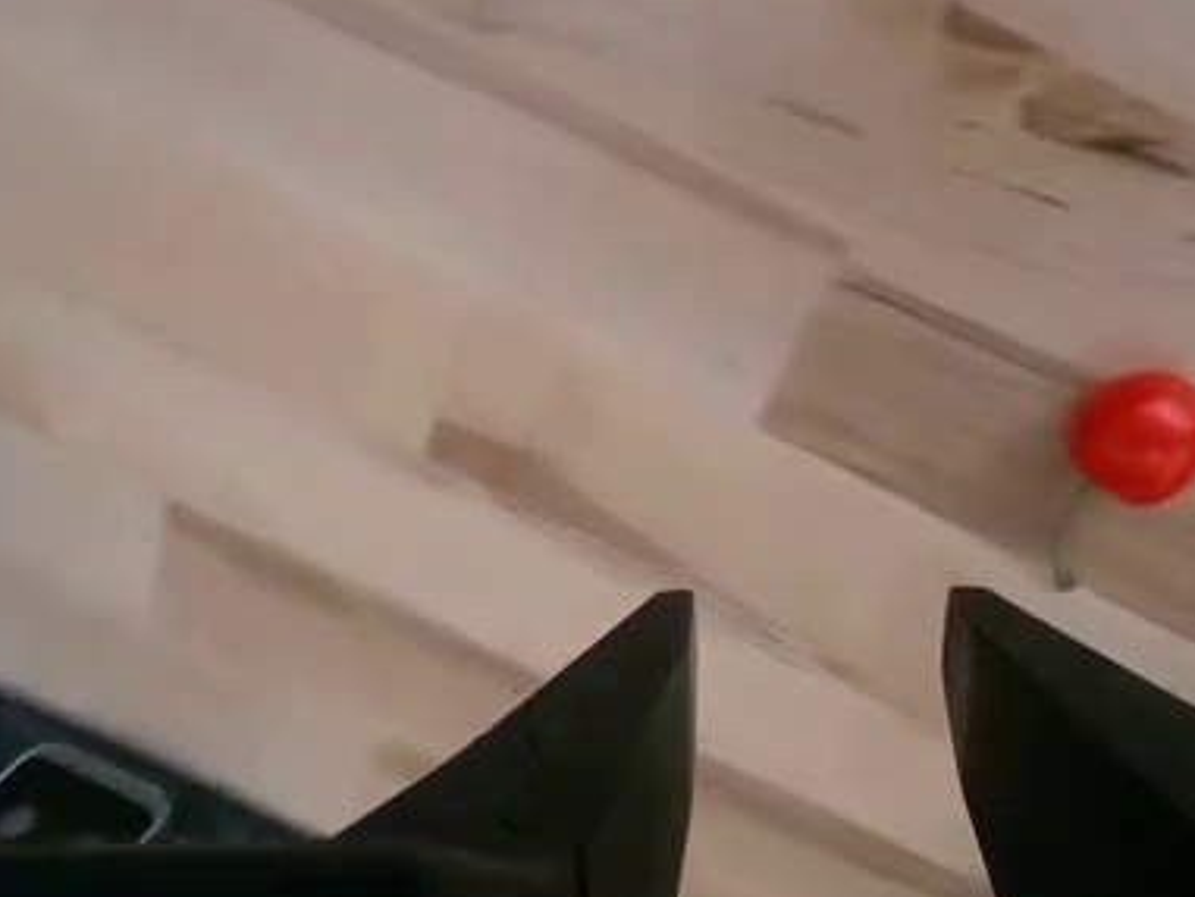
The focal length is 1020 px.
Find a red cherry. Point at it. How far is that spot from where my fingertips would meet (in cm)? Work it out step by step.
Where the fingertips would meet: pixel (836, 628), depth ≈ 10.9 cm
Red cherry: pixel (1140, 428), depth ≈ 17.9 cm
Ahead = object depth − fingertip depth = 17.9 − 10.9 = 7.0 cm
Right of the fingertips ≈ 6.0 cm
Down from the fingertips ≈ -2.3 cm
Straight-line distance = √(ahead² + right² + down²) = √(7.0² + 6.0² + (-2.3)²) = 9.5 cm
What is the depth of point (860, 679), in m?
0.232
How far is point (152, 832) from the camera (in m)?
0.272
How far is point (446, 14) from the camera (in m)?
0.179
